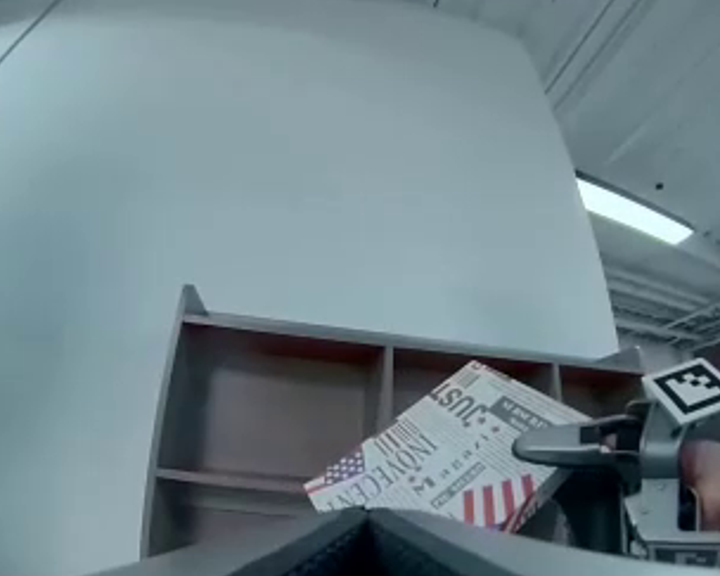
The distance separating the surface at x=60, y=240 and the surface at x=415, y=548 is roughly 68.1 cm.
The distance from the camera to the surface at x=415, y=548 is 7.5 cm.
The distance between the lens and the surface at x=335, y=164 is 65.1 cm.
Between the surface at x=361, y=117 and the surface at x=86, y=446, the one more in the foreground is the surface at x=86, y=446.
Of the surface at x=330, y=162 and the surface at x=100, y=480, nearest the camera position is the surface at x=100, y=480.
